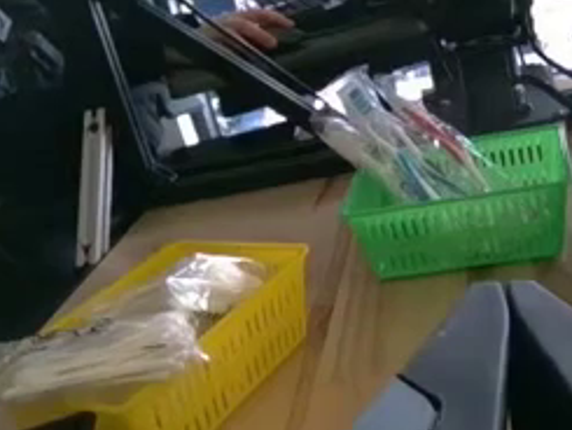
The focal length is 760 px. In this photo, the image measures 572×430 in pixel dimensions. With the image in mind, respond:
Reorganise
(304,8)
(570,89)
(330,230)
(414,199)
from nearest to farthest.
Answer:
(414,199) < (330,230) < (570,89) < (304,8)

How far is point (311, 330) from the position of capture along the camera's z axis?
1.575ft

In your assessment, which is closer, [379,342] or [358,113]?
[379,342]

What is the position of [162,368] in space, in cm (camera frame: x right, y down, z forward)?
(-5.2, 6.7, 35.8)

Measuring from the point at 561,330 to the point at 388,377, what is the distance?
33.6 cm

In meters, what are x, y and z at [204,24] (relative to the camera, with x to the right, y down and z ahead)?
(-0.078, -0.192, 0.786)

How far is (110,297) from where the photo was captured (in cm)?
47.9

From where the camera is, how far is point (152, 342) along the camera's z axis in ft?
1.214

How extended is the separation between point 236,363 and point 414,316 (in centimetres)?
11.1

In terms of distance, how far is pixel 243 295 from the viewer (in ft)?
1.400

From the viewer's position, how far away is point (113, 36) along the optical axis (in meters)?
0.746

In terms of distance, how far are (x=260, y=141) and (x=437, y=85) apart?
21.0 cm

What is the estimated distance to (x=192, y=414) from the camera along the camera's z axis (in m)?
0.392

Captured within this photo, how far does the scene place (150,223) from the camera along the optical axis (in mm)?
751

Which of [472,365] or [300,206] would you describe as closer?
[472,365]

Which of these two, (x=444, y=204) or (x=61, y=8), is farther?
(x=61, y=8)

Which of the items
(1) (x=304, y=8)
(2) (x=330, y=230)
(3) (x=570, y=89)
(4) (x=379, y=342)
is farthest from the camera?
(1) (x=304, y=8)

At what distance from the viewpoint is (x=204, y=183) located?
0.776 meters

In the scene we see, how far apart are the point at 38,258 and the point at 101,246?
29.6 centimetres

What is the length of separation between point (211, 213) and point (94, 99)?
0.517 ft

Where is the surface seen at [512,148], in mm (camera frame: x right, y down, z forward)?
(169, -49, 544)

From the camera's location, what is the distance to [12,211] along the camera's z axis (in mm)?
852

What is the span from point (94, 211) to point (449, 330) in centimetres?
65.6
